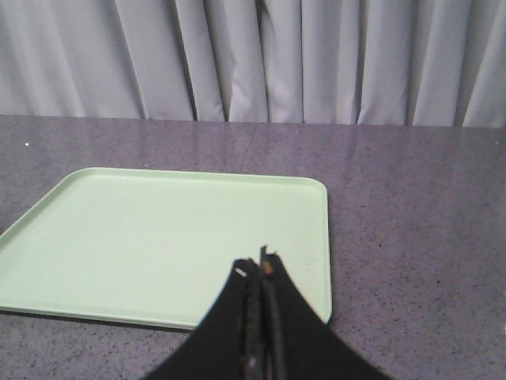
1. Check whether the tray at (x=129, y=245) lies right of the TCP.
No
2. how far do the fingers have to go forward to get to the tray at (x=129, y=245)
Counting only the direction the gripper points, the tray at (x=129, y=245) is ahead of the jaw tips by 29.3 cm.
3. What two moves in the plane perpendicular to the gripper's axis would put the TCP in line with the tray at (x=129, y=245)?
In gripper coordinates, pointing the fingers straight at the tray at (x=129, y=245) calls for a shift of 14.4 cm left and 15.5 cm down.
